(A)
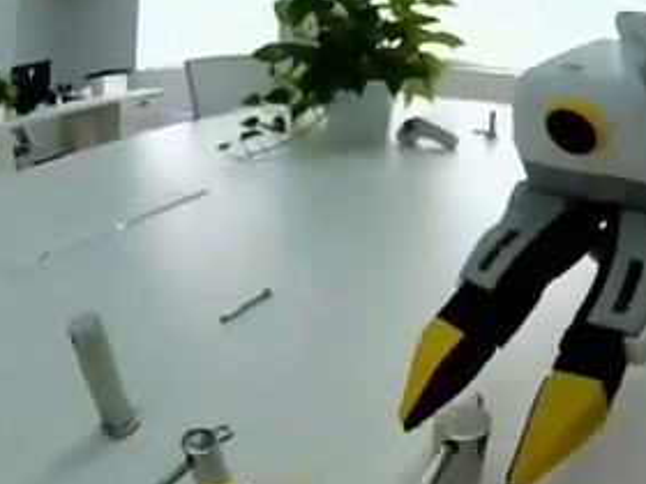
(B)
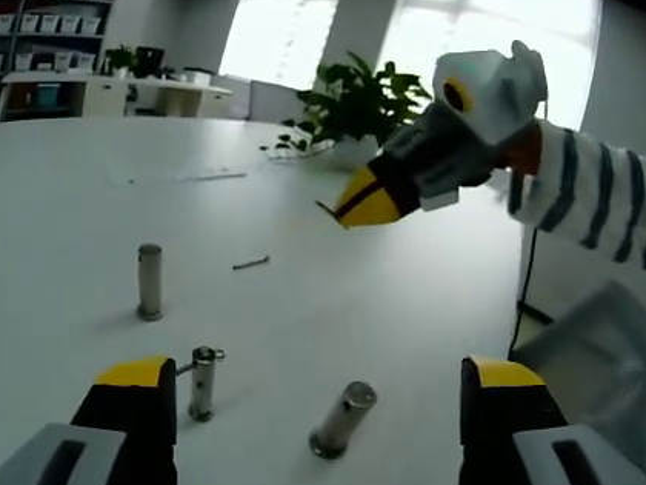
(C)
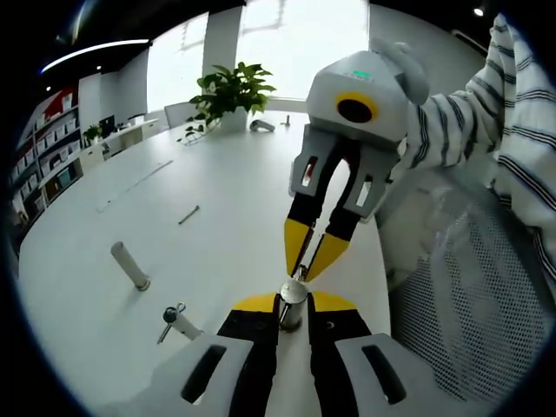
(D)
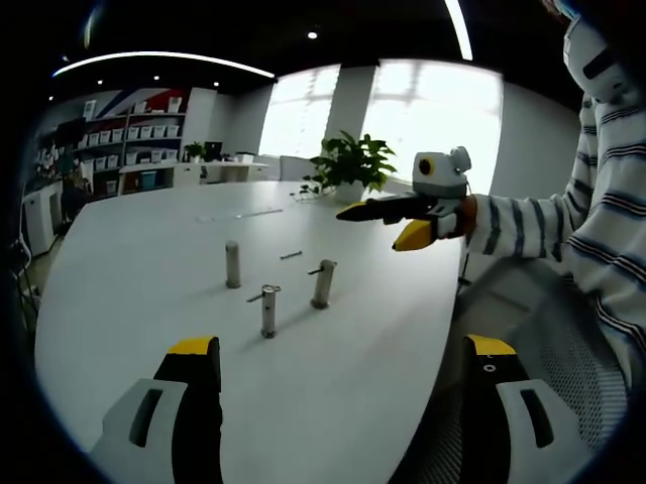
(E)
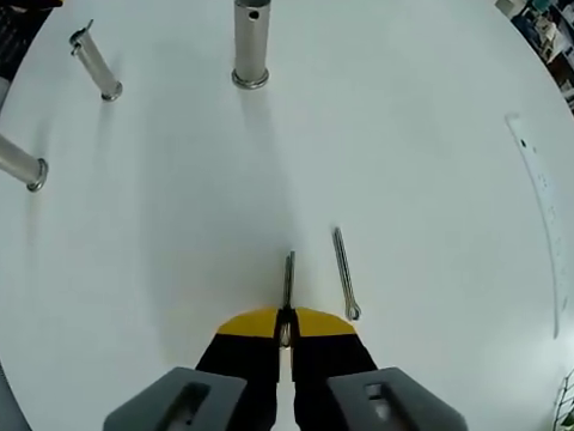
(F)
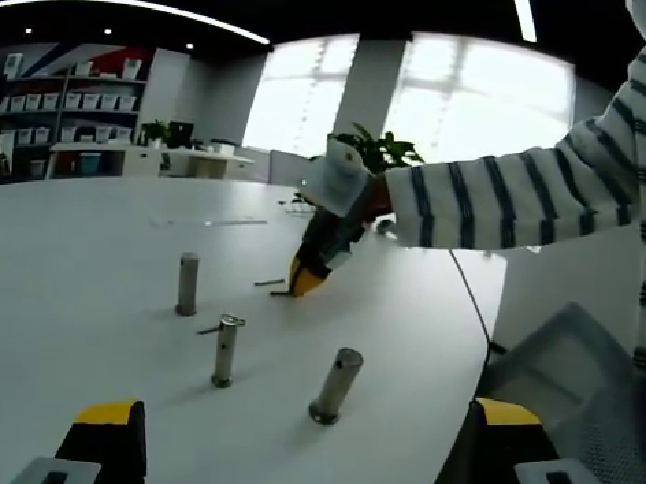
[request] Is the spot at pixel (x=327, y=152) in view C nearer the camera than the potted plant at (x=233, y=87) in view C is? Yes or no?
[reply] Yes
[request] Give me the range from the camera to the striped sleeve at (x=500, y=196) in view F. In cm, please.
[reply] 28.7 cm
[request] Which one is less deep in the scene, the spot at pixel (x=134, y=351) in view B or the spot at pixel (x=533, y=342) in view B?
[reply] The spot at pixel (x=134, y=351) in view B
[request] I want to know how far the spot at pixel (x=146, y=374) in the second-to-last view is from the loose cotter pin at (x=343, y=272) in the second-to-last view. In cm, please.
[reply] 13.0 cm
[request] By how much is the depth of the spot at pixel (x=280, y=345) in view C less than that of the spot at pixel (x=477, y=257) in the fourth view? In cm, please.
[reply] 201.4 cm
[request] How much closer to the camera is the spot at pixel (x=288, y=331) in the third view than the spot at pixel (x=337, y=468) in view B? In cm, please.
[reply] 3.0 cm
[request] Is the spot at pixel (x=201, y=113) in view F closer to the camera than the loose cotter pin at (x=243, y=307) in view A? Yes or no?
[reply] No
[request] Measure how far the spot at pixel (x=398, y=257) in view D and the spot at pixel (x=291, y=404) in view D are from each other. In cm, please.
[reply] 43.2 cm
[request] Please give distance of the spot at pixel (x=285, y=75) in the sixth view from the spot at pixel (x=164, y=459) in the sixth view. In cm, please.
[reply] 461.2 cm
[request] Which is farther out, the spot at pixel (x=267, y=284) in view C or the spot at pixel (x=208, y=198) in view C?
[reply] The spot at pixel (x=208, y=198) in view C
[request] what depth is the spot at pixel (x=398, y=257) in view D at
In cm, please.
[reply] 51.7 cm
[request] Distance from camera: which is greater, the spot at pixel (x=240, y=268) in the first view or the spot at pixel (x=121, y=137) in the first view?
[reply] The spot at pixel (x=121, y=137) in the first view
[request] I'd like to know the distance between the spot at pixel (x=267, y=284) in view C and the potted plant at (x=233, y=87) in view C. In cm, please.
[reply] 87.6 cm
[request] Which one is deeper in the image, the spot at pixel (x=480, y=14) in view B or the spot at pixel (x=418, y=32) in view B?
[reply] The spot at pixel (x=418, y=32) in view B
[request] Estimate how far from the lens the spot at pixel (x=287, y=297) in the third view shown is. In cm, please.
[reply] 11.7 cm
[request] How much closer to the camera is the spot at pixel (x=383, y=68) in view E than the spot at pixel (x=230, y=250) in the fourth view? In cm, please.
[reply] 7.7 cm
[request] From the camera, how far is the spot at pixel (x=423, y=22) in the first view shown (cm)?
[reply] 89.9 cm
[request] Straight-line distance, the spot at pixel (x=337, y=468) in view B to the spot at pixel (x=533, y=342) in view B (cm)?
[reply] 28.8 cm
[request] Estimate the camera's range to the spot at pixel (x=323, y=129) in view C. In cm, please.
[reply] 13.8 cm
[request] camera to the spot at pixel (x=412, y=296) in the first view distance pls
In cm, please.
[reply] 37.7 cm
